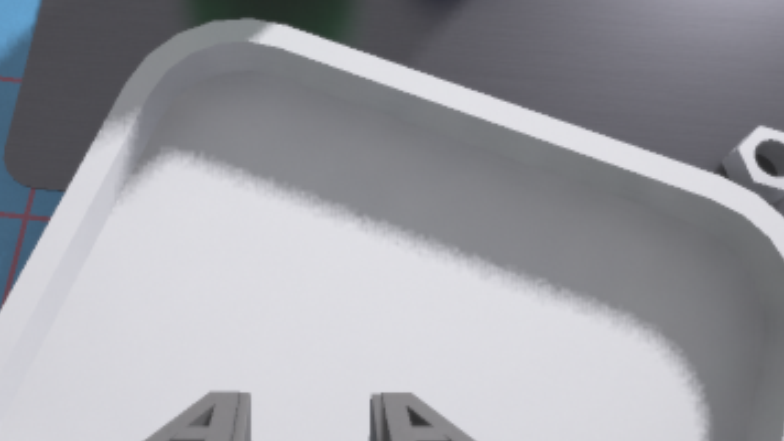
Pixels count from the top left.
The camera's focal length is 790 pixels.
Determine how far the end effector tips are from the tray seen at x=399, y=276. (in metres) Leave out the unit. 0.122
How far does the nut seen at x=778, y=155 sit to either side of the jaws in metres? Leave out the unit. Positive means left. -0.144
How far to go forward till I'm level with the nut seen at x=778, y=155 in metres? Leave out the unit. 0.142
